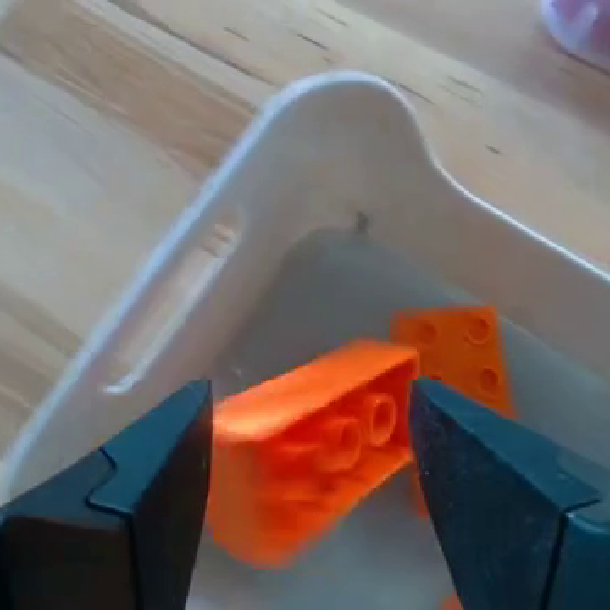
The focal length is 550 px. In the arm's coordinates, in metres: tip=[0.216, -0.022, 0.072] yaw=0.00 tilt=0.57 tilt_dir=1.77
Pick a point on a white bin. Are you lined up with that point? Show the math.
White bin: pixel (270, 188)
Spot straight below the gripper: (327, 408)
Gap right in the picture ≈ -0.014 m
Gap up in the picture ≈ 0.059 m
Picture right, in the arm's axes = (cos(yaw), sin(yaw)) = (cos(0.00), sin(0.00)) = (1.000, 0.000)
Picture up, in the arm's axes = (-sin(yaw), cos(yaw)) = (0.000, 1.000)
Move = gap right * picture right + gap up * picture up = -0.014 * (1.000, 0.000) + 0.059 * (0.000, 1.000) = (-0.014, 0.059) m
New position = tip + move = (0.216, -0.022) + (-0.014, 0.059) = (0.202, 0.037) m
Length of the move = sqrt((-0.014)^2 + 0.059^2) = 0.061 m
Lined up (within 0.02 m)? 0.061 >= 0.02, so no
